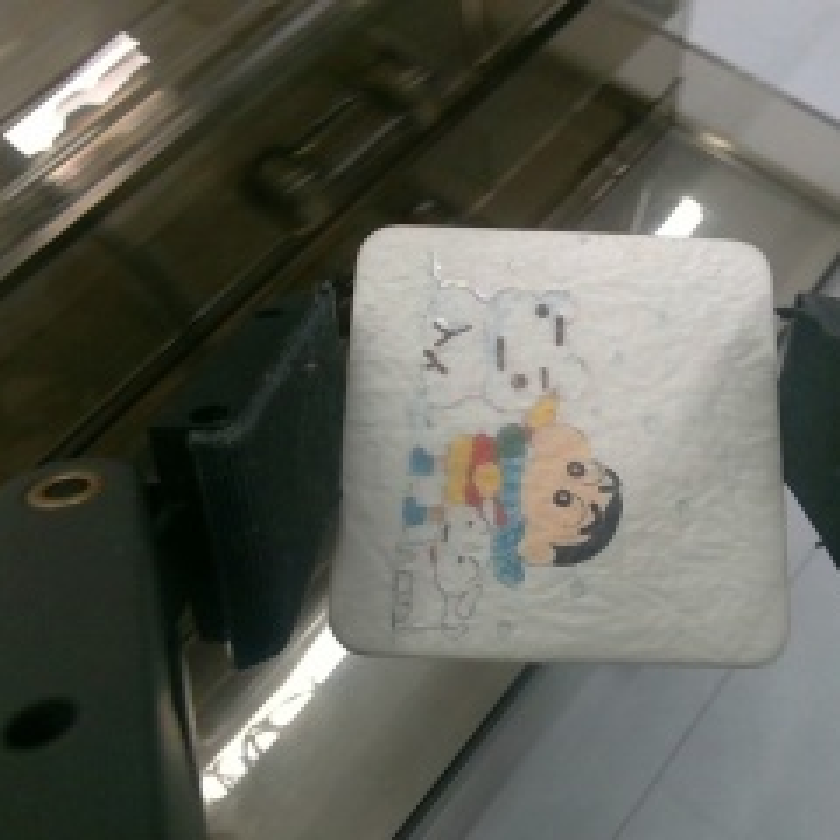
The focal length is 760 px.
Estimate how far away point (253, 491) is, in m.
0.07
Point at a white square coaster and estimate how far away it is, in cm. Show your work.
Position in the image: (565, 477)
Opposite edges: (343, 438), (777, 453)
Apparent span = √((777 − 343)² + (453 − 438)²) = 434 px
Real span ≈ 5.5 cm
Depth = focal length × real span / apparent span = 760 × 5.5 / 434 = 9.6 cm
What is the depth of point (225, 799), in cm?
15.5
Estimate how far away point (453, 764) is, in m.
0.16
